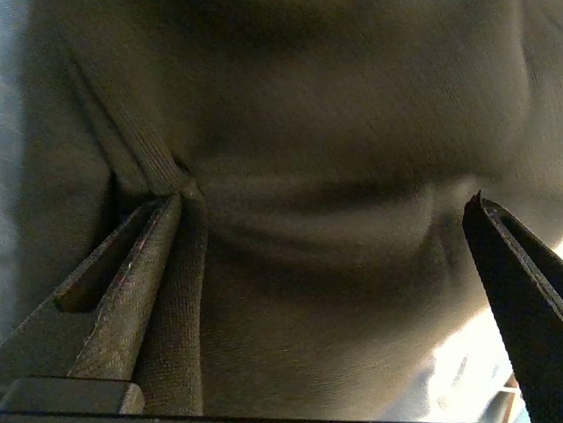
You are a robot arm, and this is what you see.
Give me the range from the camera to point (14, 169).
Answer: 9.1 centimetres
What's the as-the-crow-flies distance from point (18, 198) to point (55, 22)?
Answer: 4.2 centimetres
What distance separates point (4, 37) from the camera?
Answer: 8.4 centimetres
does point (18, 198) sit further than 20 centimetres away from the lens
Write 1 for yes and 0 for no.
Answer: 0
